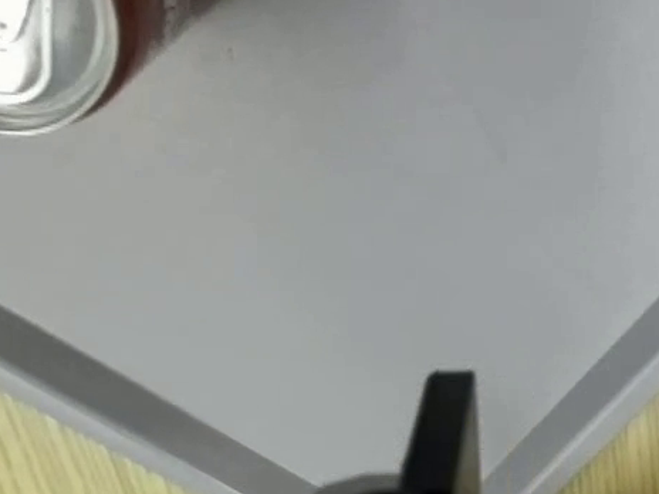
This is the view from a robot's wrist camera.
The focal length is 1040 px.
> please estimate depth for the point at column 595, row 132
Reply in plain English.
Somewhere near 335 millimeters.
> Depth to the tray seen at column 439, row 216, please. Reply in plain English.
About 358 millimeters.
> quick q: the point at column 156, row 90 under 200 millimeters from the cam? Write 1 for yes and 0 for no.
0
